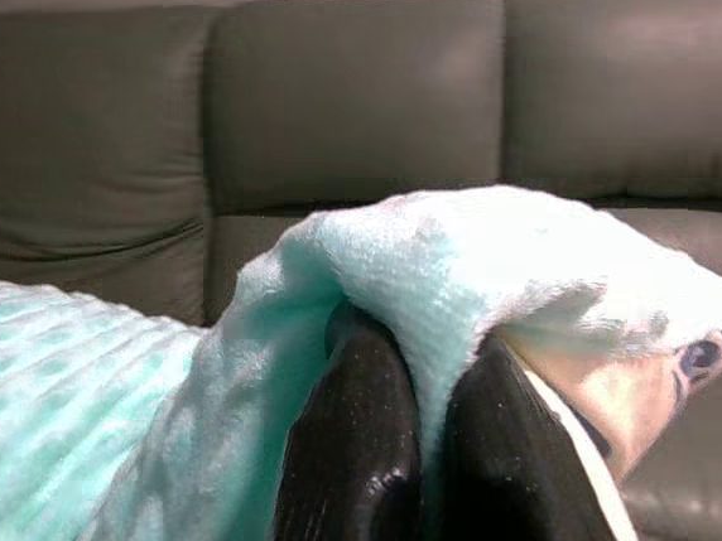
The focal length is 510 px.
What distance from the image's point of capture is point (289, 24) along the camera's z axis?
91.7cm

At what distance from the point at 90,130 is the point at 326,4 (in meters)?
0.496

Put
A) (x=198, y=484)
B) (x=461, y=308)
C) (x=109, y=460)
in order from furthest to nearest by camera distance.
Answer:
(x=109, y=460), (x=198, y=484), (x=461, y=308)

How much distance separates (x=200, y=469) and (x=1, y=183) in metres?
1.110

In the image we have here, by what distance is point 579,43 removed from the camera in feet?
2.810

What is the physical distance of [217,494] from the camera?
3.79 inches

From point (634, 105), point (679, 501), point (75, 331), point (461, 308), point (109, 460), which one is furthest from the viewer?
point (634, 105)

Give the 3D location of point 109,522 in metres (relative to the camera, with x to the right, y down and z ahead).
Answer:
(-0.064, 0.064, 0.127)

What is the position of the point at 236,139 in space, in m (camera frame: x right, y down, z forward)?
(-0.232, -0.245, 0.948)

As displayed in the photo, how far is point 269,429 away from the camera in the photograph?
0.098 metres

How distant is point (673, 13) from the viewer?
85.4 centimetres

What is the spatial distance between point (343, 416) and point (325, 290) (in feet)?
0.133

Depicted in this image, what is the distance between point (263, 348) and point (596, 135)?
0.905 m

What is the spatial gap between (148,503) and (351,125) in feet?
2.741

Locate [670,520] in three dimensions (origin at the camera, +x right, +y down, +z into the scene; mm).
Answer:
(368, 297, 592)

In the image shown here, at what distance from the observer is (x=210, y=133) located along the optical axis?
0.976 meters

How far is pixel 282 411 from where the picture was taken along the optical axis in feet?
0.326

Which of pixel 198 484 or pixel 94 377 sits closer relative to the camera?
pixel 198 484

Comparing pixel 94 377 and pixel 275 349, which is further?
pixel 94 377

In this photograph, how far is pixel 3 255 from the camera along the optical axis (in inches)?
39.29

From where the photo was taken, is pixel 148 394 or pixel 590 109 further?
pixel 590 109

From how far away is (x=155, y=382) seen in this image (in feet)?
0.627

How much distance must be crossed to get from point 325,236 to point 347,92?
840 millimetres
